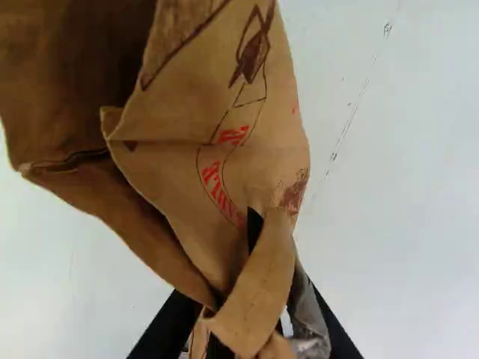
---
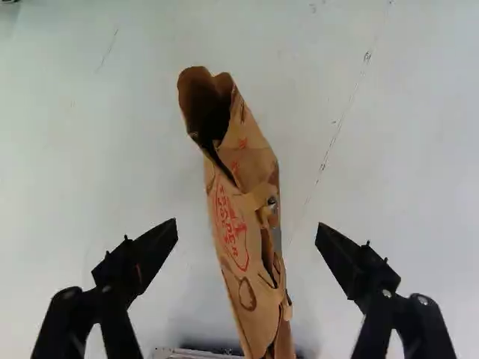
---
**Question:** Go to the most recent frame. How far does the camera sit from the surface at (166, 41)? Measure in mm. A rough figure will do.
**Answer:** Around 458 mm.

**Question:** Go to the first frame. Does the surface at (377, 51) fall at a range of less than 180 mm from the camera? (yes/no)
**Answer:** No.

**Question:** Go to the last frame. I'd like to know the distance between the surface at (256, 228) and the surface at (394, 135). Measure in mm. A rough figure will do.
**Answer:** Straight line: 529 mm.

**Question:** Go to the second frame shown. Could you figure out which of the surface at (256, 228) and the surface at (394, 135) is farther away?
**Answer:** Probably the surface at (394, 135).

